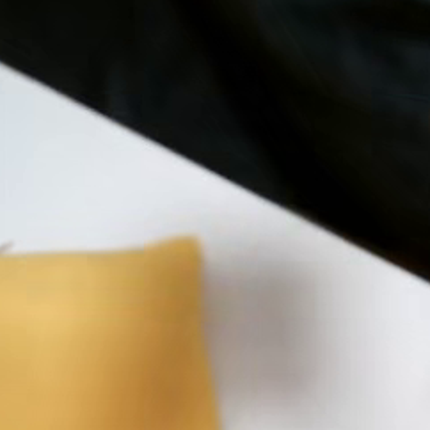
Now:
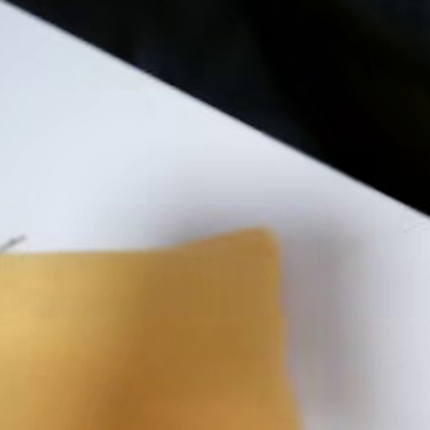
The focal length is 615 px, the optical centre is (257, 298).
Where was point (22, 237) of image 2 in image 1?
[11, 242]
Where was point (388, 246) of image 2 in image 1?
[301, 246]
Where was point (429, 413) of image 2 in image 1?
[328, 374]
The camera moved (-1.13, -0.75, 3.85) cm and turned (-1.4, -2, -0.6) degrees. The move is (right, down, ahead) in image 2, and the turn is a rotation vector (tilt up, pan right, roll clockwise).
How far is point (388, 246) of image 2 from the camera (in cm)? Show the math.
Same point in image 1: (301, 246)
Lens distortion: small
Without the rotation = (301, 246) rotated by (1.4, 2, 0.6) degrees = (323, 231)
Shift in x = 323 - 388 = -65 px
Pixels from centre = 323 - 257 = 66 px
Depth = (focal length · move right - pixels from centre · move ahead) / shift = (615 · (-1.13) - 66 · 3.85) / (-65) = (-694.95 - 254.1) / (-65) = -949.05 / (-65) = 14.6 cm
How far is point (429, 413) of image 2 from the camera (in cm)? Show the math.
Same point in image 1: (328, 374)
Lens distortion: small
Without the rotation = (328, 374) rotated by (1.4, 2, 0.6) degrees = (349, 360)
Shift in x = 349 - 429 = -80 px
Pixels from centre = 349 - 257 = 92 px
Depth = (focal length · move right - pixels from centre · move ahead) / shift = (615 · (-1.13) - 92 · 3.85) / (-80) = (-694.95 - 354.2) / (-80) = -1049.15 / (-80) = 13.1 cm
